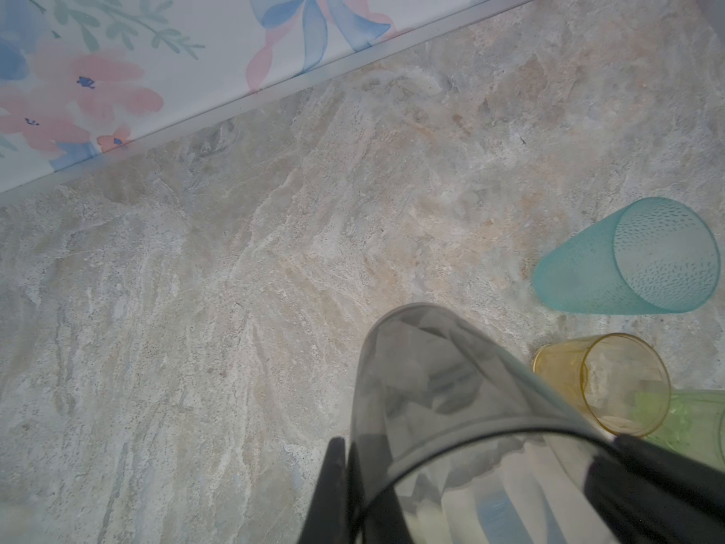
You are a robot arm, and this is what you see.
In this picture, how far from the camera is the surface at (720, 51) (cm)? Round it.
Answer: 40 centimetres
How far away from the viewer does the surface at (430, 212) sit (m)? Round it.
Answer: 0.34 metres
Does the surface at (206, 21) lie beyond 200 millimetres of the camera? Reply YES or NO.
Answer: YES
